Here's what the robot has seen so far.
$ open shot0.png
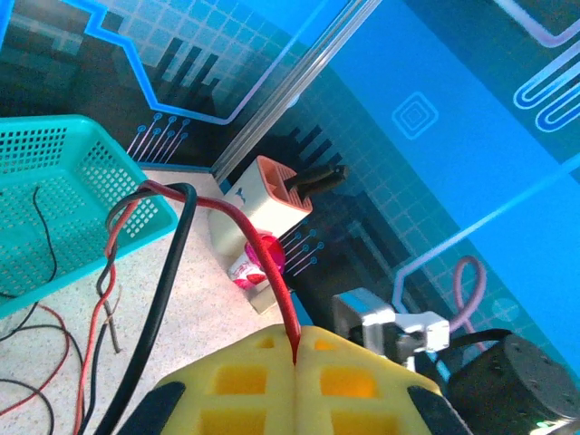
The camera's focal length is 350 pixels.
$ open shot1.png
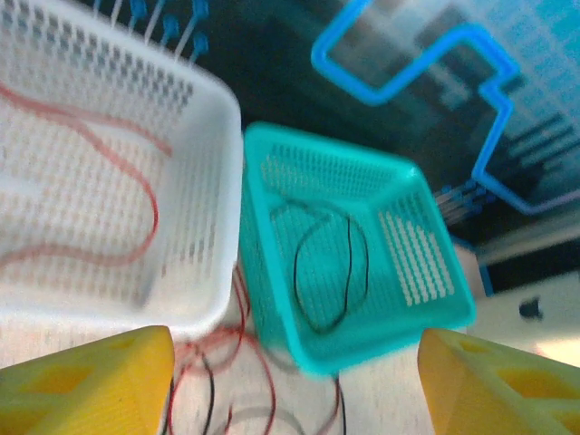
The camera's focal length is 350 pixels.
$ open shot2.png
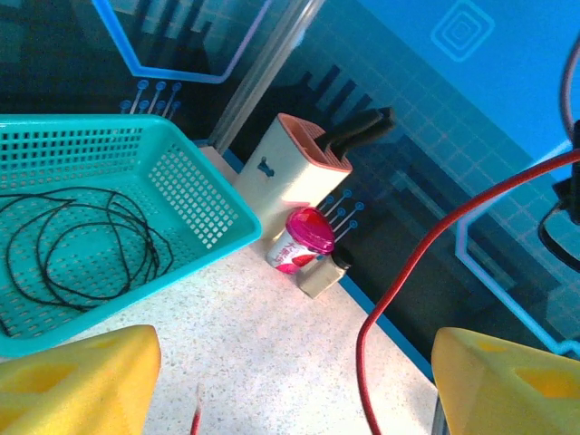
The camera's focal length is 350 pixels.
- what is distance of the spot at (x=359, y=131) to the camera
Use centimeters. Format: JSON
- {"value_cm": 56.8}
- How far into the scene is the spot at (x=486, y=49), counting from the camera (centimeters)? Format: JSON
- {"value_cm": 56.5}
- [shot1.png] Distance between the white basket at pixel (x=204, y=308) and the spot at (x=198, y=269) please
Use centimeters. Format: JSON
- {"value_cm": 4.3}
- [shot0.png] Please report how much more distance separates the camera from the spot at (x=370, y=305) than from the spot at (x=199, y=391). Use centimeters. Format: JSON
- {"value_cm": 17.4}
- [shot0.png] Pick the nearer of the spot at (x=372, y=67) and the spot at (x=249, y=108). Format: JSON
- {"value": "spot at (x=372, y=67)"}
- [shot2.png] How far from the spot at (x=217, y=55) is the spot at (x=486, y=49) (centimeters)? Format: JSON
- {"value_cm": 45.4}
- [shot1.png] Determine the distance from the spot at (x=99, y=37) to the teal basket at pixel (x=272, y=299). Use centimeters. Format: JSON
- {"value_cm": 28.4}
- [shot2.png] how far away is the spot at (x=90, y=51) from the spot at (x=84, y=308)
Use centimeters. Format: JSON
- {"value_cm": 32.3}
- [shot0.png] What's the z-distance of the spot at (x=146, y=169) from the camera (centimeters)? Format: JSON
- {"value_cm": 80.6}
